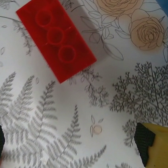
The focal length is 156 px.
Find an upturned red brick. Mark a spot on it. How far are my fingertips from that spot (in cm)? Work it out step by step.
Where the fingertips would meet: pixel (69, 131), depth ≈ 9.3 cm
Upturned red brick: pixel (56, 40), depth ≈ 11.6 cm
Forward = object depth - fingertip depth = 11.6 - 9.3 = 2.3 cm
Right of the fingertips ≈ -1.0 cm
Down from the fingertips ≈ -5.9 cm
Total distance = sqrt(forward^2 + right^2 + down^2) = sqrt(2.3^2 + (-1.0)^2 + (-5.9)^2) = 6.4 cm
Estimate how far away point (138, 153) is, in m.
0.131
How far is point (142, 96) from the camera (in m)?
0.128
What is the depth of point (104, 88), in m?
0.132
